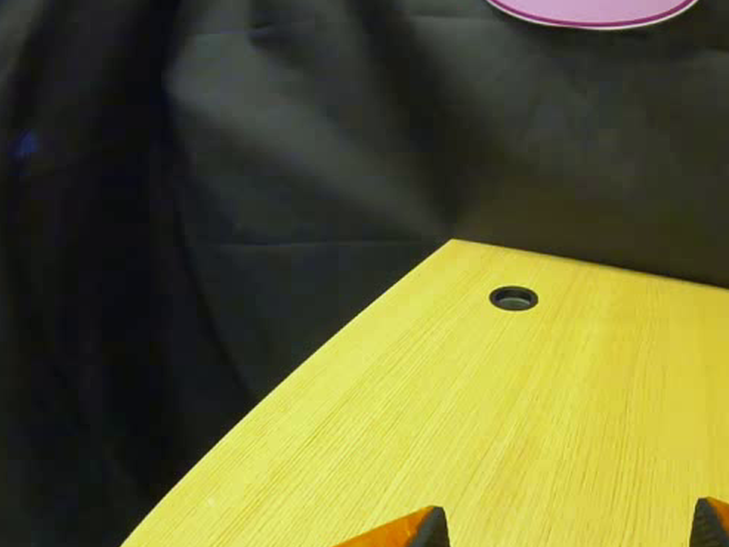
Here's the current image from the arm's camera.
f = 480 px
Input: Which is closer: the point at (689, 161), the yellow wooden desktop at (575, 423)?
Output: It looks like the yellow wooden desktop at (575, 423) is nearer.
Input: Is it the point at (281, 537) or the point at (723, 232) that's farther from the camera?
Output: The point at (723, 232), by depth.
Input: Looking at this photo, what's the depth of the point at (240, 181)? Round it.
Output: I'd estimate 64 cm.
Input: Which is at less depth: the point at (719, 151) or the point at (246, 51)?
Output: The nearer one is the point at (719, 151).
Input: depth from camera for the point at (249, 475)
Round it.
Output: It's 30 cm away.
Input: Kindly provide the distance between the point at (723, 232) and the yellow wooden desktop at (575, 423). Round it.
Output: About 35 cm apart.
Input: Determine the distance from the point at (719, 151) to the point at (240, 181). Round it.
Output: ~61 cm
